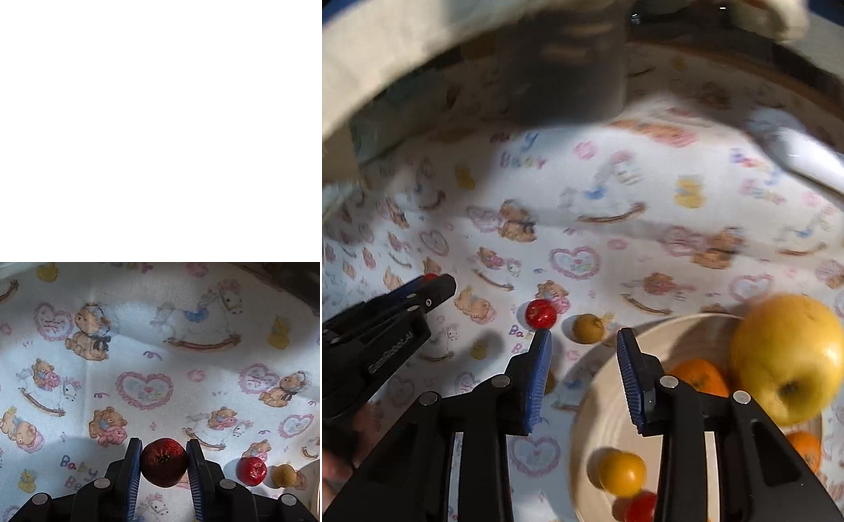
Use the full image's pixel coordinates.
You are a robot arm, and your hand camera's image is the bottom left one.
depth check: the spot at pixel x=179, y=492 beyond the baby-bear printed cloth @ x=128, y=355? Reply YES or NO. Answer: YES.
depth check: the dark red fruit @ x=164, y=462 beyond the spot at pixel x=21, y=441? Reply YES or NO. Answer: NO.
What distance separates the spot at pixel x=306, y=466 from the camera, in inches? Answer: Approximately 7.1 inches.
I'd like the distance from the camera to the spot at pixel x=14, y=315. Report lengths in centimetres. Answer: Approximately 10.1 centimetres.
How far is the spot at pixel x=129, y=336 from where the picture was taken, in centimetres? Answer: Approximately 10.8 centimetres.
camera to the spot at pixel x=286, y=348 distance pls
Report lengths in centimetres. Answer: Approximately 10.4 centimetres.
